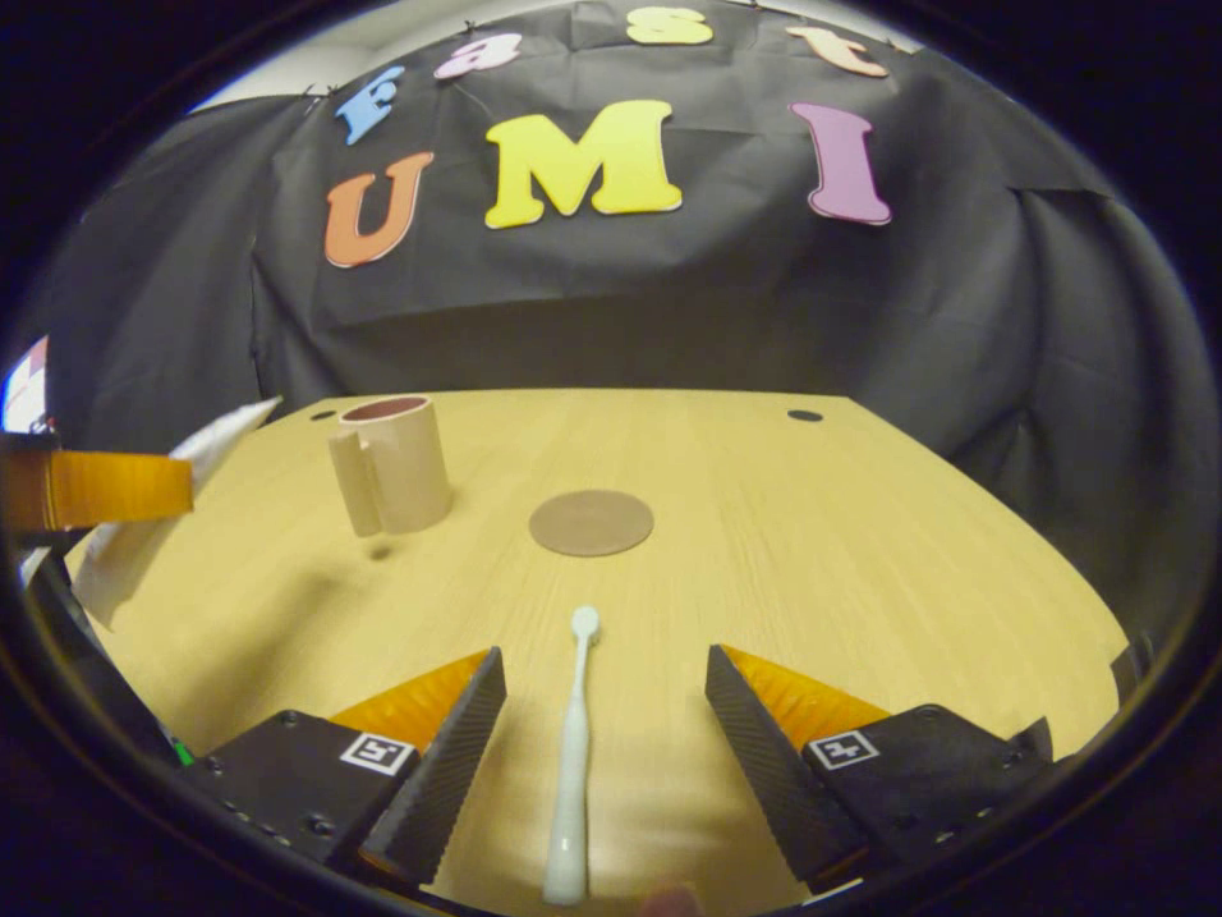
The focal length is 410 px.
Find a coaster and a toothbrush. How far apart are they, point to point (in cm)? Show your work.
Coaster: pixel (592, 522), depth ≈ 29.0 cm
Toothbrush: pixel (575, 748), depth ≈ 12.3 cm
Offset in the image plane ≈ 7.8 cm
Depth offset = 29.0 − 12.3 = 16.7 cm
Straight-line distance = √(offset in the image plane² + depth offset²) = √(7.8² + 16.7²) = 18.4 cm
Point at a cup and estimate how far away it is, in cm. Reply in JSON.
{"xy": [395, 463], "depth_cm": 25.9}
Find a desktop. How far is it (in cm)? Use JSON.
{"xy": [808, 536], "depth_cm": 26.0}
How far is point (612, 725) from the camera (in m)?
0.14
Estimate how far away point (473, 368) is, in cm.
71.6
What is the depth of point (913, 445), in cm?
41.5
